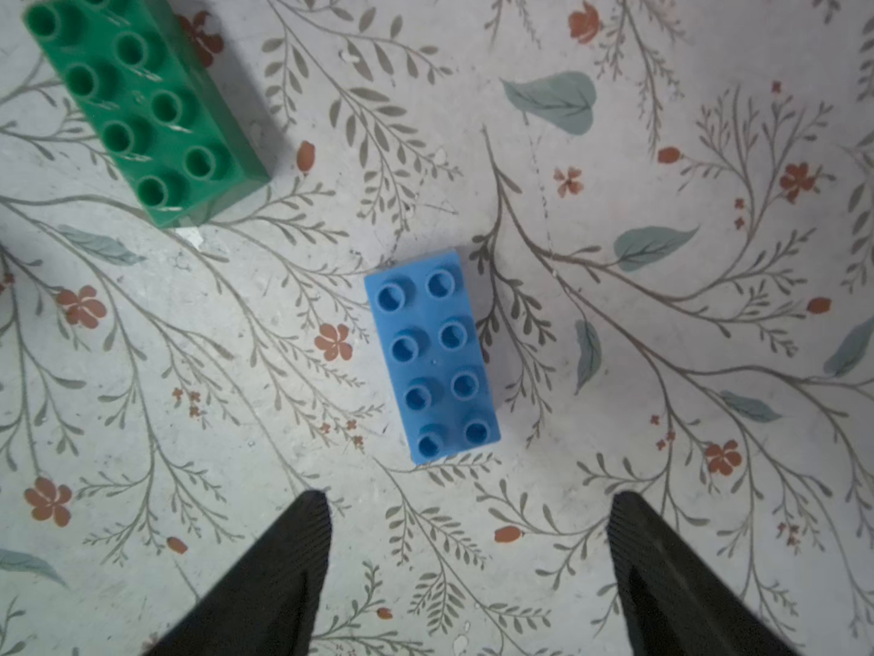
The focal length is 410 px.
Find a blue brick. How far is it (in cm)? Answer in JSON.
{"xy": [432, 357], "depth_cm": 13.5}
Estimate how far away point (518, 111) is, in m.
0.144
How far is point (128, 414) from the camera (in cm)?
15.2
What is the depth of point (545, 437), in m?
0.164
